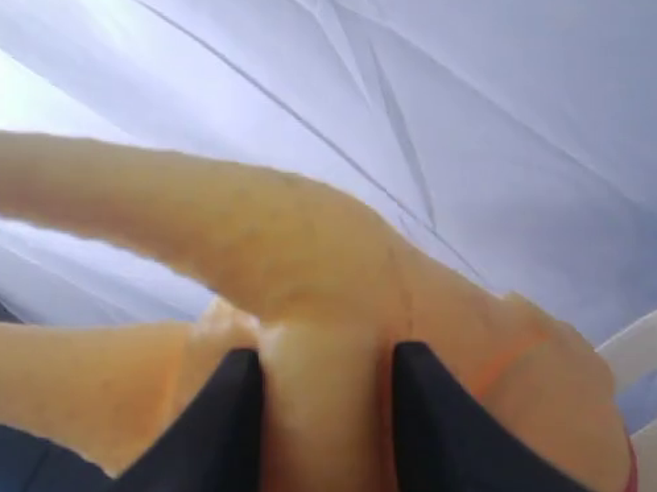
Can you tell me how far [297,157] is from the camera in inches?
24.57

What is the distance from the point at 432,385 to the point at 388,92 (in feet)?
1.577

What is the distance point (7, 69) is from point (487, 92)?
1.624 feet

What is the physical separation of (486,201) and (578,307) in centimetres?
13.4

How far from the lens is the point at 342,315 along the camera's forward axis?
110mm

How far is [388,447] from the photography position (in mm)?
111

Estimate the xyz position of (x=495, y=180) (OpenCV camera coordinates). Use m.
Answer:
(0.144, -0.057, 0.562)

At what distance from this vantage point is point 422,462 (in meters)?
0.094

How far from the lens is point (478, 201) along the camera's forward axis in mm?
580

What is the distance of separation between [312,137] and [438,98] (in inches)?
5.05

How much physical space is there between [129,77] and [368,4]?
26.3 cm

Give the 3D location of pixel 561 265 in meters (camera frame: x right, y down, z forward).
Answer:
(0.207, 0.017, 0.584)

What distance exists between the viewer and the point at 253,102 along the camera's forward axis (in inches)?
23.89

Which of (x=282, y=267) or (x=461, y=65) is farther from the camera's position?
(x=461, y=65)

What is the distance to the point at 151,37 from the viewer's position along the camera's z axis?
60.5cm

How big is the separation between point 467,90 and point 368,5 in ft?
0.344

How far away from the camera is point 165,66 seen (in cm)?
61.9

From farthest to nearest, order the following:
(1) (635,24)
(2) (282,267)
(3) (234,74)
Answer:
(3) (234,74) > (1) (635,24) > (2) (282,267)

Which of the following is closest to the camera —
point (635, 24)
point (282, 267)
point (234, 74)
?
point (282, 267)

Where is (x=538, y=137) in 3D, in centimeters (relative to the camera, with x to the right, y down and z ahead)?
(17.0, -8.7, 52.5)

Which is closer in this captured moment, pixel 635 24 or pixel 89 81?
pixel 635 24

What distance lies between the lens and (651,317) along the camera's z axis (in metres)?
0.356

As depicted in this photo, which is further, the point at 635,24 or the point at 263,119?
the point at 263,119
